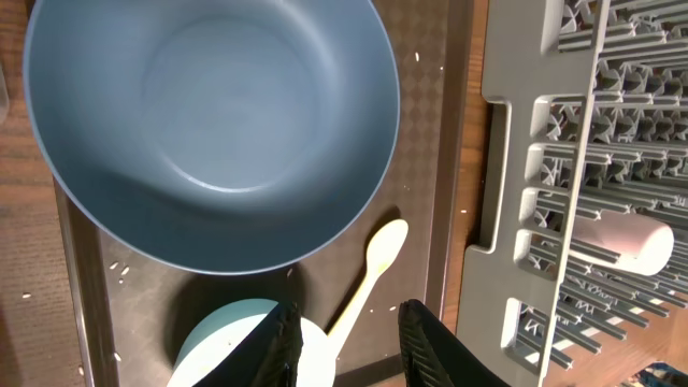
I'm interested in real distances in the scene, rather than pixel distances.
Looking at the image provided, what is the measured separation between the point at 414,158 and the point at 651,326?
0.695m

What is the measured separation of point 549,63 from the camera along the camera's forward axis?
0.931 ft

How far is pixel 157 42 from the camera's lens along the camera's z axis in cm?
20.7

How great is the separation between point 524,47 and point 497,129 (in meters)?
0.075

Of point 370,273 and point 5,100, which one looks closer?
point 5,100

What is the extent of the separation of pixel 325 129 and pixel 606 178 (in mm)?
408

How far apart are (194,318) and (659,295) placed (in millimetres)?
596

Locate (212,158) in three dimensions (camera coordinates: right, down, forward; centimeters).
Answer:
(-9.1, -2.4, 23.7)

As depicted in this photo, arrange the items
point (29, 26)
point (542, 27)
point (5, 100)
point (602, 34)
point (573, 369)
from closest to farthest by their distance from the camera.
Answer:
point (29, 26) → point (5, 100) → point (602, 34) → point (542, 27) → point (573, 369)

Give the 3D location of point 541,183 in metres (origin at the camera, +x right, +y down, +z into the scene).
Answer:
(0.172, -0.010, 0.306)

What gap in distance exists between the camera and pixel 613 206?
35.3 cm

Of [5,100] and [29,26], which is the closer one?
[29,26]

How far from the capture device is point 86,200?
0.173 meters

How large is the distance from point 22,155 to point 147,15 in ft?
0.349

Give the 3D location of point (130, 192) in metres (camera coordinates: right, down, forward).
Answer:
(-0.128, -0.001, 0.205)

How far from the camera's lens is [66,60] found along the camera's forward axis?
16.9 cm

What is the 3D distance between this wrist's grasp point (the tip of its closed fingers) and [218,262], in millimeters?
140

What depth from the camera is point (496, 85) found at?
12.88 inches

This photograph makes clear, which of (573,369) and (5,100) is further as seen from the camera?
(573,369)

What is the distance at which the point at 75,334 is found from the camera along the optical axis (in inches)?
8.86

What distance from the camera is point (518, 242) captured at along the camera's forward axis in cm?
32.6

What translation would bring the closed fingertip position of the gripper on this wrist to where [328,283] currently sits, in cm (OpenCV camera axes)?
(-1.5, 4.4, 20.9)

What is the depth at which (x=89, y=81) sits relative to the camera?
184mm

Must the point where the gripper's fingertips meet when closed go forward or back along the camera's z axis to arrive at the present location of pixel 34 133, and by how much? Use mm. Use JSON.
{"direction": "forward", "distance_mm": 61}

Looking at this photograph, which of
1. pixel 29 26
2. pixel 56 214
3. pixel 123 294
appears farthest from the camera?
pixel 123 294

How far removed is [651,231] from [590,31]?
22.1cm

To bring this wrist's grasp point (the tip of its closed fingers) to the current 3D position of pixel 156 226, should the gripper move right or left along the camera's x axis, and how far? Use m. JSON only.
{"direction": "left", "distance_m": 0.112}
